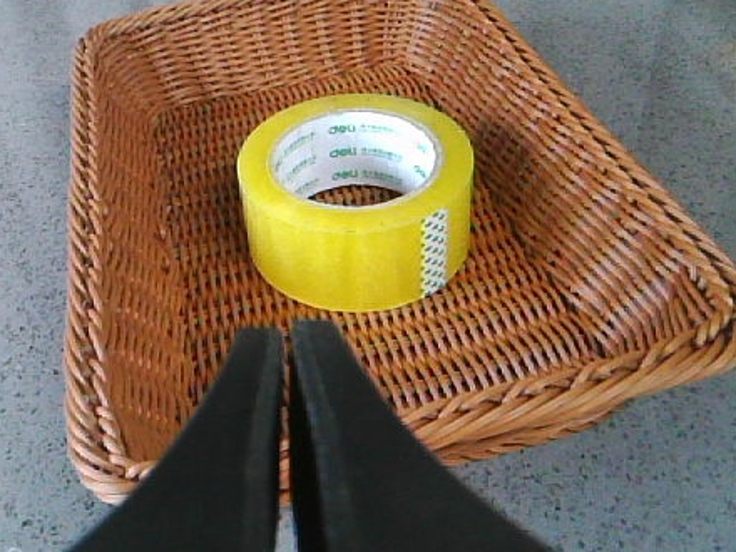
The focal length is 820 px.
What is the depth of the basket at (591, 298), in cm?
33.4
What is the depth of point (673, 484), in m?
0.303
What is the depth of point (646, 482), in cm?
30.4
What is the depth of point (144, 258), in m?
0.376
